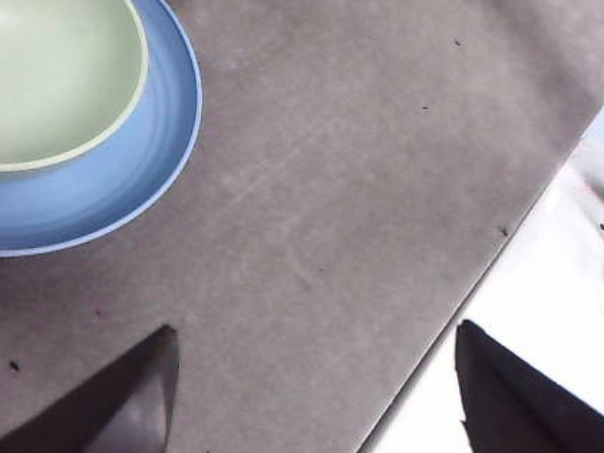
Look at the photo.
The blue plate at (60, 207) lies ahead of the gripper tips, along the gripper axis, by 0.178 meters.
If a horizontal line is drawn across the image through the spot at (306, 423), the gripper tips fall above it.
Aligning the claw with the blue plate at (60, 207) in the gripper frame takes 0.122 meters left and 0.045 meters down.
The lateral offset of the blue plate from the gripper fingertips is 0.122 meters left.
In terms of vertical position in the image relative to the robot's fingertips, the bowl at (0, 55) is further up.
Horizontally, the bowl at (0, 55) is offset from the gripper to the left.
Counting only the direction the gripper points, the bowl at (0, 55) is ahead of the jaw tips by 0.224 meters.
